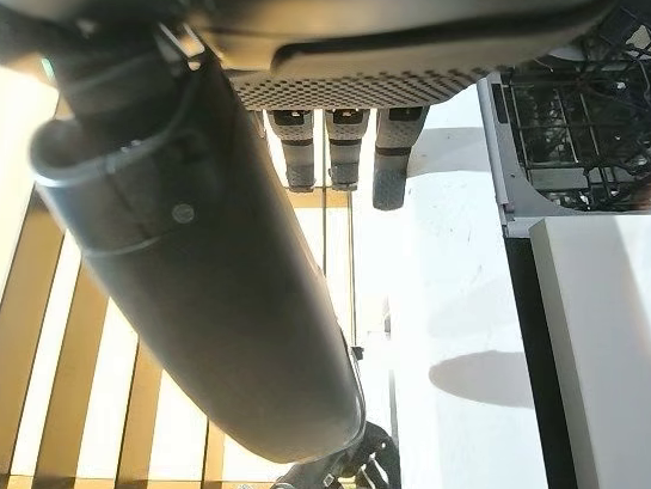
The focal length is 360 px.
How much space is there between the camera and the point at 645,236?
0.216m

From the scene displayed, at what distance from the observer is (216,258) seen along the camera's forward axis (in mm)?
58

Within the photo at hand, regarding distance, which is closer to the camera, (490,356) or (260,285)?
(260,285)

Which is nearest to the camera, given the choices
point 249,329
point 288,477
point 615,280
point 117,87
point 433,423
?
point 117,87

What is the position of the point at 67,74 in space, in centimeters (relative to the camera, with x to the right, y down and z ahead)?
(-3.3, -2.2, 4.6)

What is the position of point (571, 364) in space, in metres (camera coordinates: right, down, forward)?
(0.123, 0.060, 0.181)

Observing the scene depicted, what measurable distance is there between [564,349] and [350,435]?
0.460 ft

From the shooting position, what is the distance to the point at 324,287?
0.083 metres

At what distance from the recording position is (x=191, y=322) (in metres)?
0.063

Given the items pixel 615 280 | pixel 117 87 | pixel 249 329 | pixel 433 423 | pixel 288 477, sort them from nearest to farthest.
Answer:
pixel 117 87 < pixel 249 329 < pixel 433 423 < pixel 615 280 < pixel 288 477

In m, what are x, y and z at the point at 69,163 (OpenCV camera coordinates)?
(-0.035, -0.011, 0.049)

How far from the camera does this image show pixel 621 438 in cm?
16.9

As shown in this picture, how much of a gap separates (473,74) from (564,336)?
17.6 cm

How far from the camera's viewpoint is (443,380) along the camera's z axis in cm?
15.3

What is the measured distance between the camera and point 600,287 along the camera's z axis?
0.200m

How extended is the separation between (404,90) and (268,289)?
45mm

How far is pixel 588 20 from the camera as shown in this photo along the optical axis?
0.049m

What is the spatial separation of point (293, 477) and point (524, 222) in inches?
13.79

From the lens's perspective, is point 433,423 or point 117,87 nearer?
point 117,87

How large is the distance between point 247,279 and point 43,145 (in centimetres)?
3.5

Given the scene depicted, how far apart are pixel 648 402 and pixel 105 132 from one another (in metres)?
0.247

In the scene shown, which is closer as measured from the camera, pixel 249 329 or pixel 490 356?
pixel 249 329

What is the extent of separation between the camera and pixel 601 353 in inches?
7.28
